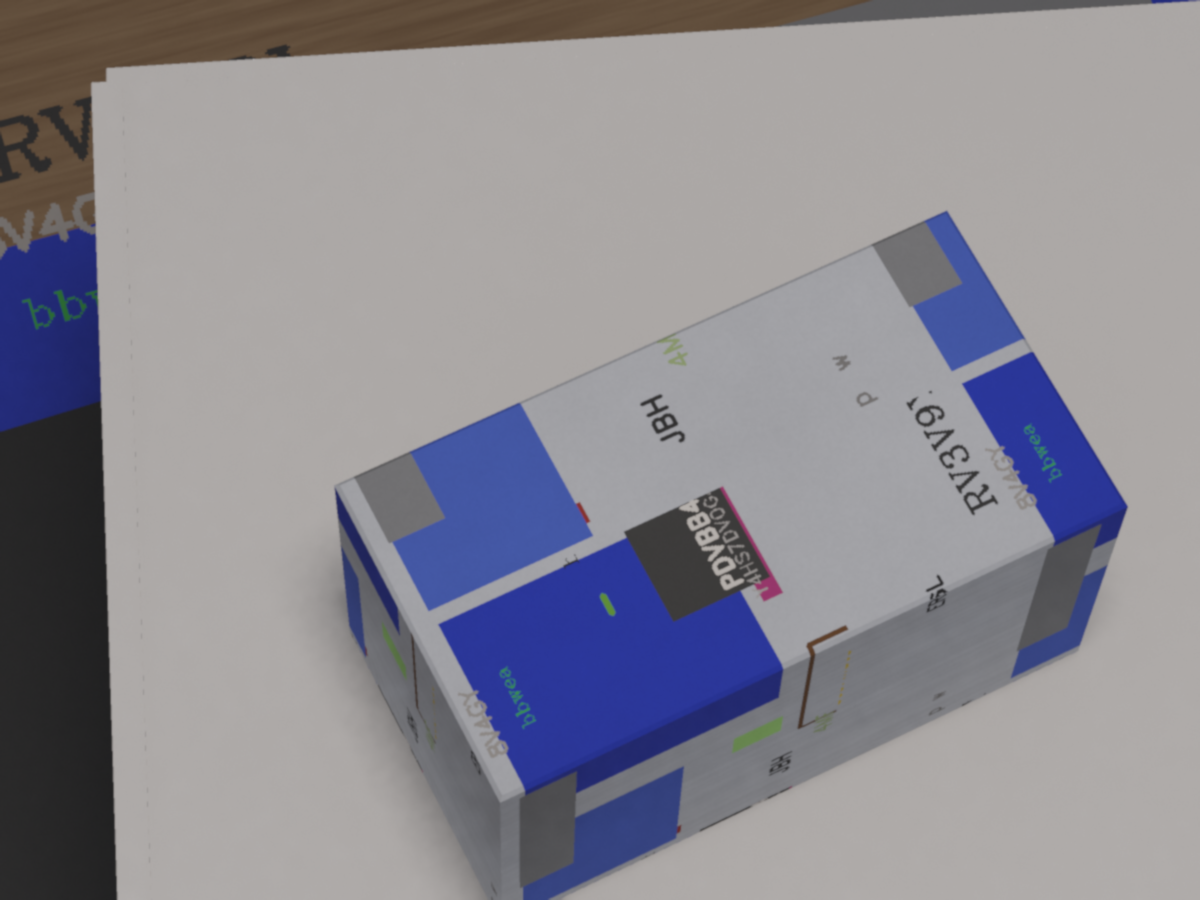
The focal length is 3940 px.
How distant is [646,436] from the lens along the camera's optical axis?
699mm

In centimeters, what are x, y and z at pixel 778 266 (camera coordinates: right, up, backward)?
(3.6, 3.7, -79.2)

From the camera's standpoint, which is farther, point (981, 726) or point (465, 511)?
point (981, 726)

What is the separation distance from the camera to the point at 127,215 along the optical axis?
79.5 centimetres

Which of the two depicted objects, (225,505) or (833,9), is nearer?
(225,505)

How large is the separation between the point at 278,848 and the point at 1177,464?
0.192 meters

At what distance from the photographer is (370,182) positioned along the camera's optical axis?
0.799 meters

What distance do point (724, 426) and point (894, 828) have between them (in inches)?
3.68

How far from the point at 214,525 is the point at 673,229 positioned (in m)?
0.111

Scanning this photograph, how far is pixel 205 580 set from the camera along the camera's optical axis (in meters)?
0.762

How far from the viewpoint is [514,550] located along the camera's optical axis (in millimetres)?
689

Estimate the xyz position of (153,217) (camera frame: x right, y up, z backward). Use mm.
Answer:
(-90, 47, -795)

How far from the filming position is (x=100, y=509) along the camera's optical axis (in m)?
0.955

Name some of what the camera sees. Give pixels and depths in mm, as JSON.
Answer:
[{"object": "box", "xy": [725, 562], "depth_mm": 689}]

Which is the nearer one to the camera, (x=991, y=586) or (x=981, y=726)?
(x=991, y=586)

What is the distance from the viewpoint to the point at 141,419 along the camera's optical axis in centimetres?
77.6

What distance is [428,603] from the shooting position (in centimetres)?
68.4

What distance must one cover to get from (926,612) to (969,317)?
56mm
